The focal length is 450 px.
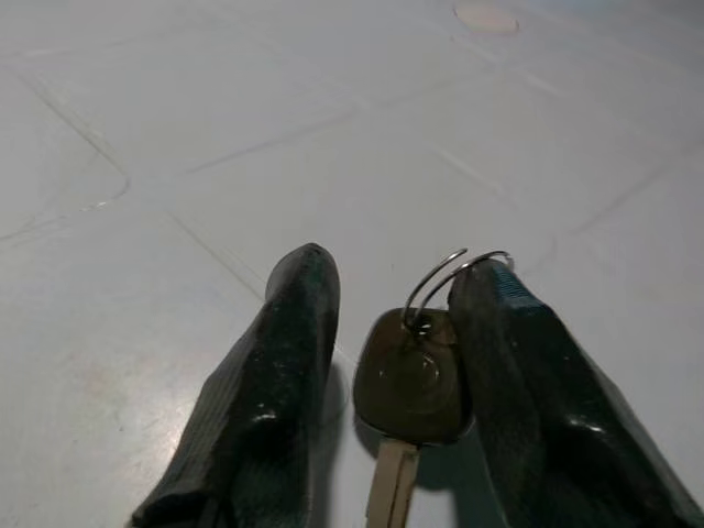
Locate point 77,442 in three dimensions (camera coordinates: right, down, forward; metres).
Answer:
(-0.065, 0.043, 0.104)

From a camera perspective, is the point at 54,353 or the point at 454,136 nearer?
the point at 54,353

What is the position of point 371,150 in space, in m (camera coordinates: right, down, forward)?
(0.008, -0.049, 0.197)

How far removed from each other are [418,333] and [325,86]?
16.4 centimetres

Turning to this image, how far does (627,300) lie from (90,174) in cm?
20.3

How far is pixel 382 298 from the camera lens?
0.473 ft

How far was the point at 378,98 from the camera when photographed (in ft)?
0.742

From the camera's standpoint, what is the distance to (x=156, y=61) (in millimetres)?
214

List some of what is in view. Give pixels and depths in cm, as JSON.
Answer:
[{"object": "key", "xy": [408, 386], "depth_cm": 9.7}]

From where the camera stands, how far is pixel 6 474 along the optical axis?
0.098 meters

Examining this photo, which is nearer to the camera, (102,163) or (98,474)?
(98,474)

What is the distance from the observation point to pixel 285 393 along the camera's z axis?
0.199 ft

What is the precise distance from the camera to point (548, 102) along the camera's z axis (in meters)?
0.256

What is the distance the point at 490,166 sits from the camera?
20.4 cm

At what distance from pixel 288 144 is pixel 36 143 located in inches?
3.73

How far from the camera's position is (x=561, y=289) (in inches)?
6.37

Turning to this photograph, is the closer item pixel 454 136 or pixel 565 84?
pixel 454 136

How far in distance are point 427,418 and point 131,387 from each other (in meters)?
0.076
